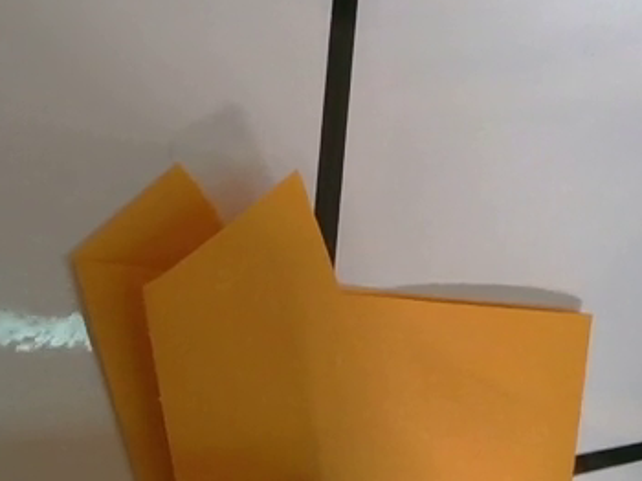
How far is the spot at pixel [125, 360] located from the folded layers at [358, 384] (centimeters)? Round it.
3

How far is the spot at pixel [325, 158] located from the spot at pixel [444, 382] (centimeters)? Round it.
4

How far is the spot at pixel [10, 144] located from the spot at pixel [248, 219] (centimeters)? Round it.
3

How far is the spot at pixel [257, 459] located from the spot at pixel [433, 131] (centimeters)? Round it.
5

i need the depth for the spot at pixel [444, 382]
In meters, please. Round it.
0.10

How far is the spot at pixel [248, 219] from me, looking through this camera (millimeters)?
84

